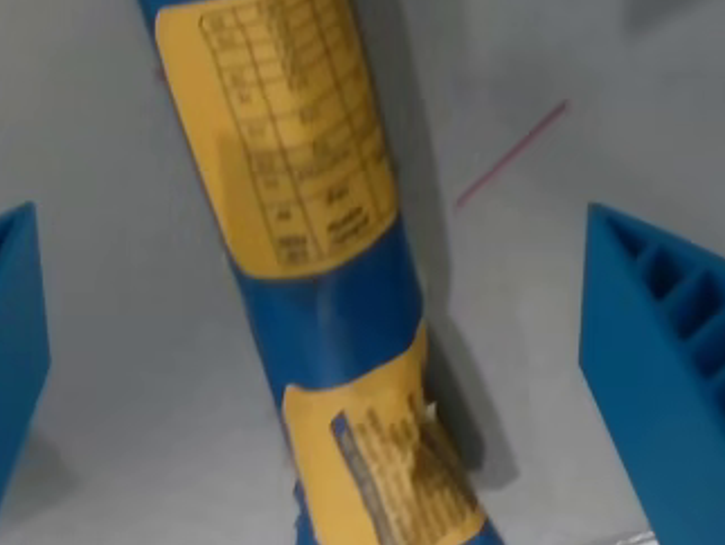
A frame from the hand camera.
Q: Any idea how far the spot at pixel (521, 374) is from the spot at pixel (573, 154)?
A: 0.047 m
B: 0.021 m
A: A: 0.047 m
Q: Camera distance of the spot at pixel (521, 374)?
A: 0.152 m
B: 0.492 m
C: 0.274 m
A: C: 0.274 m
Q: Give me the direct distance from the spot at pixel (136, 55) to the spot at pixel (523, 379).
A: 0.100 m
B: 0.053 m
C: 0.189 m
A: A: 0.100 m
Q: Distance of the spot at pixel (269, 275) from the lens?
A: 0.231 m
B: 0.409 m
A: A: 0.231 m
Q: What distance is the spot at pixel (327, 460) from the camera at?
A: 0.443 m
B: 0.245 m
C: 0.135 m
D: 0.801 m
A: B: 0.245 m
